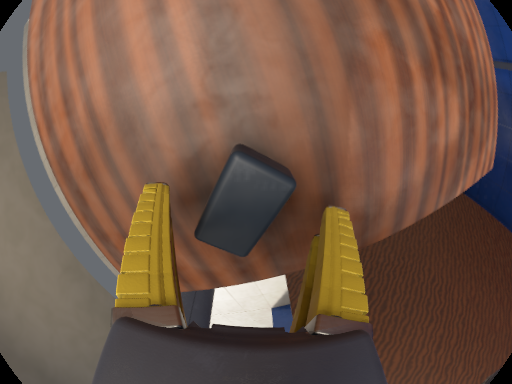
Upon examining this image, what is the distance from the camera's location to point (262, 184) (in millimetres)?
122

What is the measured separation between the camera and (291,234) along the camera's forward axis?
18.6 cm

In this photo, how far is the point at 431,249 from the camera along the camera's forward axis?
0.800 m

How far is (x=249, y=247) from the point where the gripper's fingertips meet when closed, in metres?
0.026

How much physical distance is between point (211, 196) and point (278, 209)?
49 mm

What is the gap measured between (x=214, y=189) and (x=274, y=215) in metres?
0.048

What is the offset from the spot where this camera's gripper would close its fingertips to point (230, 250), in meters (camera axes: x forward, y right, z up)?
(0.003, -0.014, -0.029)

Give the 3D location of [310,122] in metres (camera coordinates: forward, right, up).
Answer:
(0.136, 0.044, 0.056)

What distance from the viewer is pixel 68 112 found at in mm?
111

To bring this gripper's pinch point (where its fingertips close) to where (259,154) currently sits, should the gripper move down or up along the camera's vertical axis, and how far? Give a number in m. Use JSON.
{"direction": "up", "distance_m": 0.048}

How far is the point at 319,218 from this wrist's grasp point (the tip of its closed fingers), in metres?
0.080

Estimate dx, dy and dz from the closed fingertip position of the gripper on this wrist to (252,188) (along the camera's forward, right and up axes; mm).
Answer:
(-22, 6, 23)

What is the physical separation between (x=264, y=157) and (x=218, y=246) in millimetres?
82

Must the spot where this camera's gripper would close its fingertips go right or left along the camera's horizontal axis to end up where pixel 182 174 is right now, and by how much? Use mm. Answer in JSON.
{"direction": "left", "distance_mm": 57}

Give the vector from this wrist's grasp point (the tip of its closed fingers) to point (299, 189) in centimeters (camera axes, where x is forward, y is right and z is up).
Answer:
(1.7, 4.8, 2.3)

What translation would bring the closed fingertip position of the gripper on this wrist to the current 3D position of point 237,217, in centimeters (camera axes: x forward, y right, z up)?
(-1.2, -0.6, 0.1)

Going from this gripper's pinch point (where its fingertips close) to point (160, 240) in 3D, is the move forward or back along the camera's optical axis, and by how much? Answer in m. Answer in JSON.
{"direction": "back", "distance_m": 0.069}

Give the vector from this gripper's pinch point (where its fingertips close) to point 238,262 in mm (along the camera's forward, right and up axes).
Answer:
(58, -13, -63)

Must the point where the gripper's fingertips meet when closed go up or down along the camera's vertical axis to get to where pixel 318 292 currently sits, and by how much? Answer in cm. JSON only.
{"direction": "down", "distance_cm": 2.3}

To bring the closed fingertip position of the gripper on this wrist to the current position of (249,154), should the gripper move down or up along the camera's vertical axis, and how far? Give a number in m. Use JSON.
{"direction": "up", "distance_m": 0.045}
